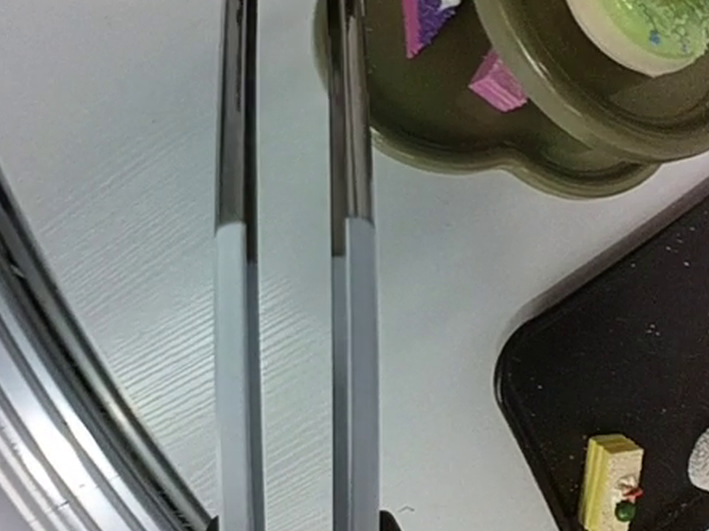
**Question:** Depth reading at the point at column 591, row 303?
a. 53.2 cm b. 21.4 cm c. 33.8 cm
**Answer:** c.

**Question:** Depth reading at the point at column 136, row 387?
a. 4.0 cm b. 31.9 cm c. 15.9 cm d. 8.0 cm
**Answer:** b.

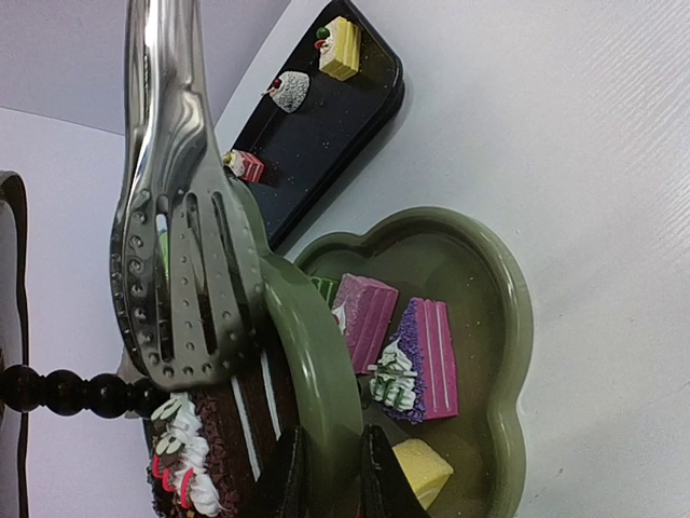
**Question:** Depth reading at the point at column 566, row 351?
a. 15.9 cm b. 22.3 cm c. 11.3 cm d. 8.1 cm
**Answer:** a.

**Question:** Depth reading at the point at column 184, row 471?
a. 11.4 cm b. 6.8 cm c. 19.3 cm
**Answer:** a.

